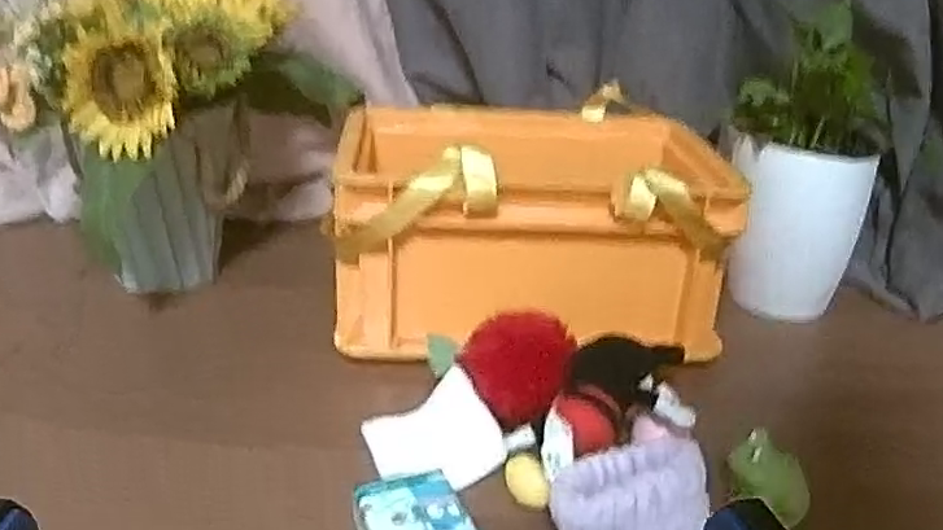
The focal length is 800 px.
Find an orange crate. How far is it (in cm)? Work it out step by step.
Pixel: (607, 224)
Edges: (330, 232), (736, 234)
Size in pixels = sqrt((736 - 330)**2 + (234 - 232)**2) = 406 px
Real size ~ 27.5 cm
Distance = focal length * real size / size in pixels = 800 * 27.5 / 406 = 54.2 cm
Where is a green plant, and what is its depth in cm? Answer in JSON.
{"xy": [830, 101], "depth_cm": 54.8}
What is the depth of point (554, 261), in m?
0.531
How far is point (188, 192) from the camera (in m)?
0.624
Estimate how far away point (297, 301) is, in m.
0.657
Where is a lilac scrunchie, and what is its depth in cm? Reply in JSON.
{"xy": [636, 506], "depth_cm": 35.3}
